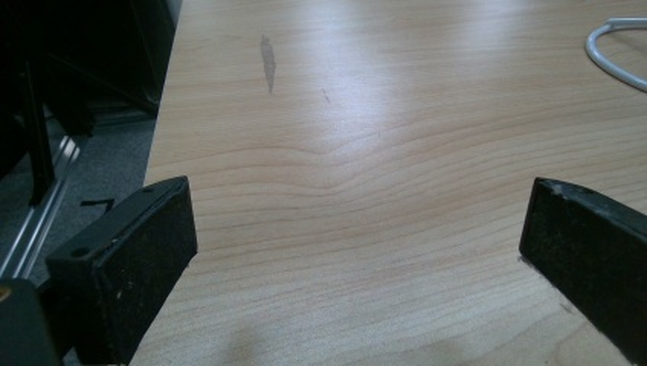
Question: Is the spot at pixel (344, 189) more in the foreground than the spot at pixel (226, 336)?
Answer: No

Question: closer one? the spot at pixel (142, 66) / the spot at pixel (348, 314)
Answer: spot at pixel (348, 314)

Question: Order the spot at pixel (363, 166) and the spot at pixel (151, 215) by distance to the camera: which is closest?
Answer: spot at pixel (151, 215)

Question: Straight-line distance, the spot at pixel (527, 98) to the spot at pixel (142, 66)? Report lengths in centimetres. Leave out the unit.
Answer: 141.1

